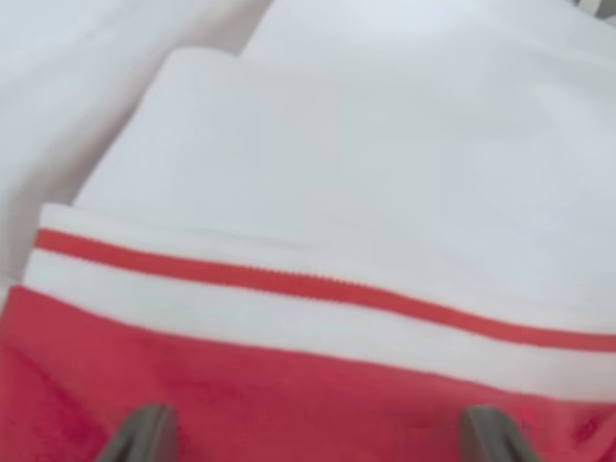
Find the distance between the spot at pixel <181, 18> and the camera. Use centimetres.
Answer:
15.0 centimetres
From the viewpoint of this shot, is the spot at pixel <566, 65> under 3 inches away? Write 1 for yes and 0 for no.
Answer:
0
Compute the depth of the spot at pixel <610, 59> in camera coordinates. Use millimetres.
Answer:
160 millimetres
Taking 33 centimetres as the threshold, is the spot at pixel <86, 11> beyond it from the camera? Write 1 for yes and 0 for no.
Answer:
0
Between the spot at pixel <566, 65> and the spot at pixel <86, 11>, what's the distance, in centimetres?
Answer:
10.0 centimetres
